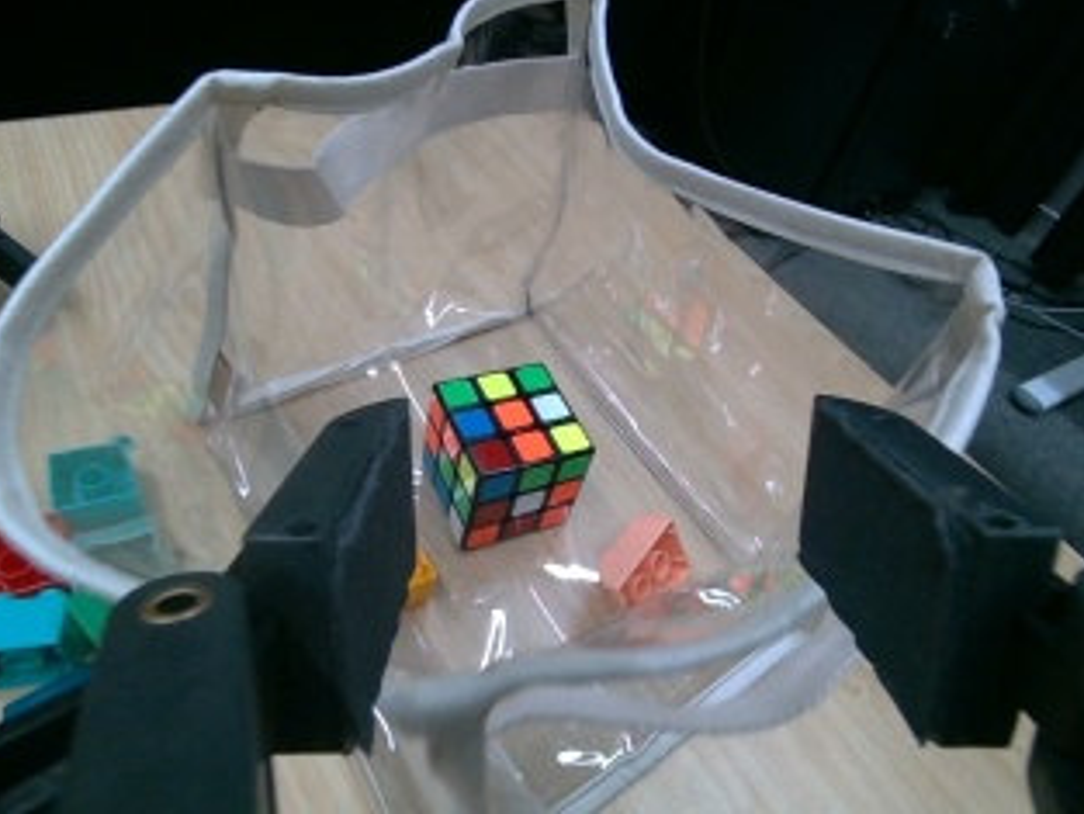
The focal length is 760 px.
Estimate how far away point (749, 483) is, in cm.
40.5
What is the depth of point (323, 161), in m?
0.235
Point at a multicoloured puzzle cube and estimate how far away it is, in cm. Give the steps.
Position in the image: (507, 445)
Edges: (485, 373), (528, 530)
Size in pixels = √((528 - 485)² + (530 - 373)²) = 163 px
Real size ≈ 7.4 cm
Depth = focal length × real size / size in pixels = 760 × 7.4 / 163 = 34.5 cm
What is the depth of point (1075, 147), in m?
1.819
